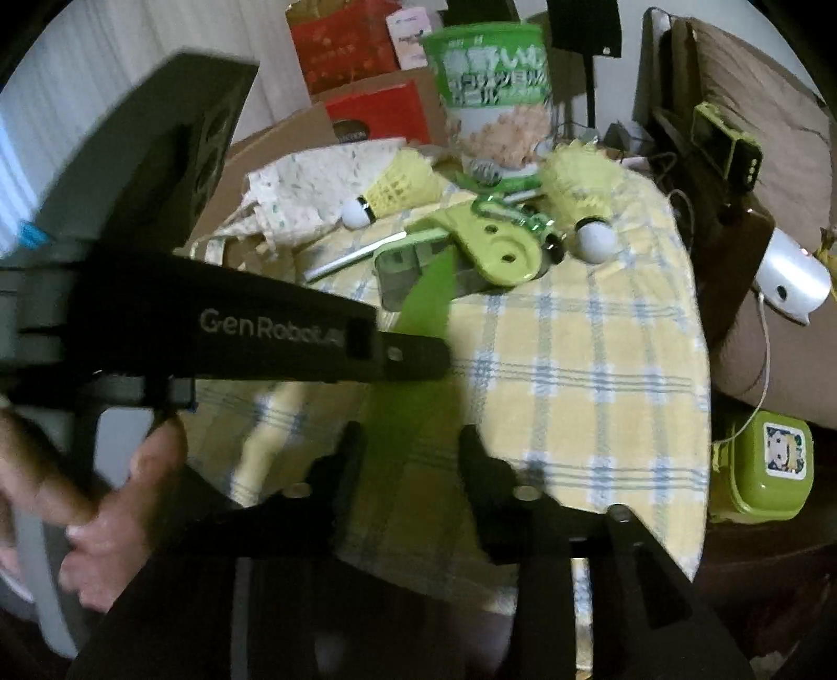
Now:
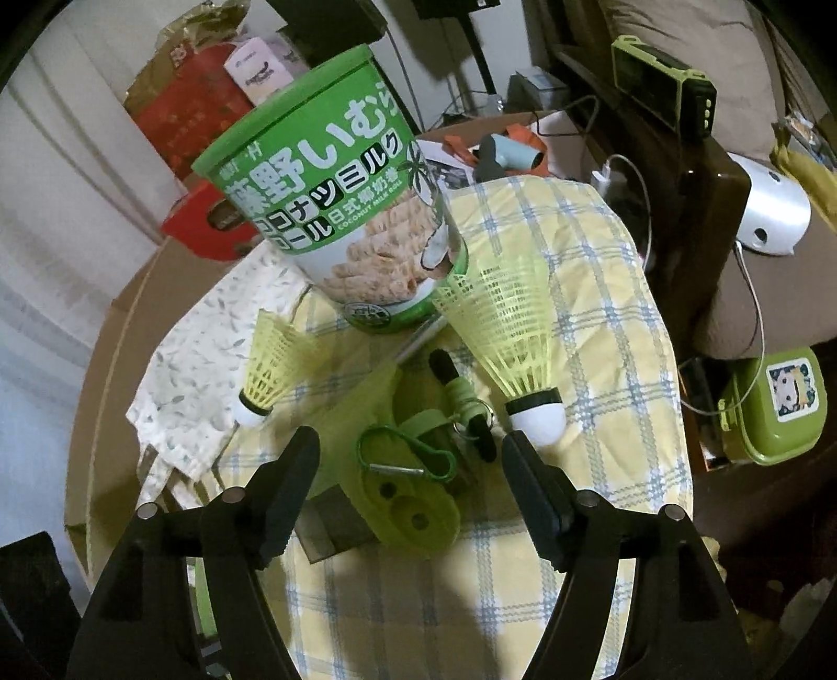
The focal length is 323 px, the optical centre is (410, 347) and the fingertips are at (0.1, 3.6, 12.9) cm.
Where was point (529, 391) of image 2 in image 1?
[592, 217]
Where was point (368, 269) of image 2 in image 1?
[505, 132]
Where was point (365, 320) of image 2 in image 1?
[481, 178]
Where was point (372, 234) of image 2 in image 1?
[516, 114]
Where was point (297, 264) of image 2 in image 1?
[459, 116]
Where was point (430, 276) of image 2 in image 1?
[536, 162]
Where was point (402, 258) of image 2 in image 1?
[526, 138]
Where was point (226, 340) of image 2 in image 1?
[347, 177]
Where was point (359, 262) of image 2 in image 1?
[502, 125]
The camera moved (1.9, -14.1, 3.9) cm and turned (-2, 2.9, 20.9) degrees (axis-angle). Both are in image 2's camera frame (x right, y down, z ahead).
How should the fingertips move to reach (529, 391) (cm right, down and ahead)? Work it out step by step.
Match in image 1: (592, 217)
Lens distortion: too large to triangulate
Depth by eye: about 13.0 cm
Right of the camera: about 5.1 cm
Down from the camera: about 1.9 cm
Offset = (right, down, depth) - fingertips = (5.1, 1.9, 13.0) - (0.1, 3.6, 12.9) = (5.0, -1.7, 0.1) cm
Is that point where the fingertips would close? maybe
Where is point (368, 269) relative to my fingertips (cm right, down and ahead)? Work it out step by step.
Match in image 1: (505, 132)
Lens distortion: too large to triangulate
Depth by eye: about 15.3 cm
Right of the camera: about -2.1 cm
Down from the camera: about -3.8 cm
Offset = (right, down, depth) - fingertips = (-2.1, -3.8, 15.3) - (0.1, 3.6, 12.9) = (-2.2, -7.4, 2.4) cm
Is that point where the fingertips would close? no
